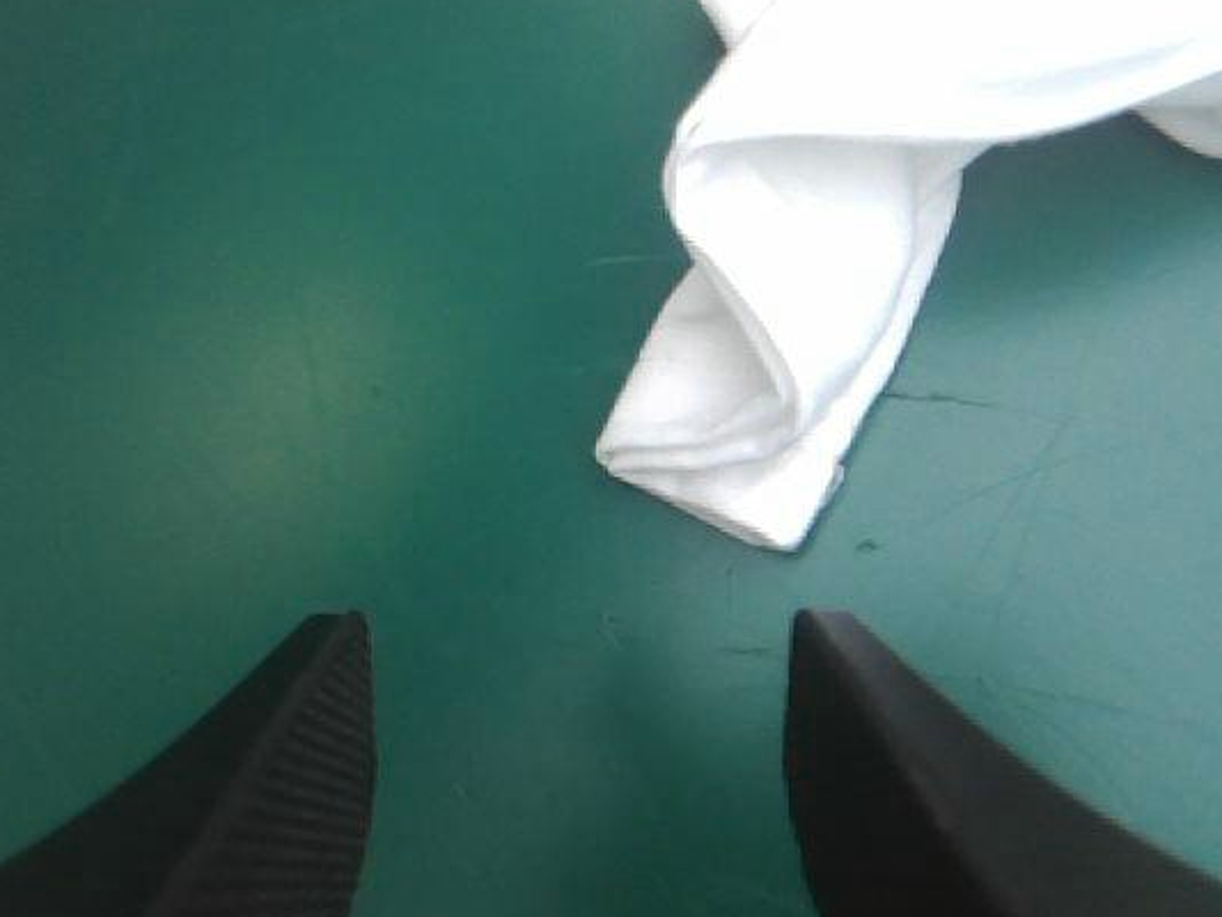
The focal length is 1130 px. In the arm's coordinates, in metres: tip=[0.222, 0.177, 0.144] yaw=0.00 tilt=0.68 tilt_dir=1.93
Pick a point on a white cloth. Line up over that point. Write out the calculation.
White cloth: at (904, 35)
Spot straight below the gripper: (669, 699)
Error right in the picture ≈ 0.040 m
Error up in the picture ≈ 0.088 m
Picture right, in the arm's axes = (cos(yaw), sin(yaw)) = (cos(0.00), sin(0.00)) = (1.000, 0.000)
Picture up, in the arm's axes = (-sin(yaw), cos(yaw)) = (0.000, 1.000)
Move = error right × picture right + error up × picture up = 0.040 × (1.000, 0.000) + 0.088 × (0.000, 1.000) = (0.040, 0.088) m
Target = tip + move = (0.222, 0.177) + (0.040, 0.088) = (0.262, 0.265) m
Length of the move = √(0.040² + 0.088²) = 0.097 m
Lined up already (within 0.02 m)? 0.097 ≥ 0.02, so no
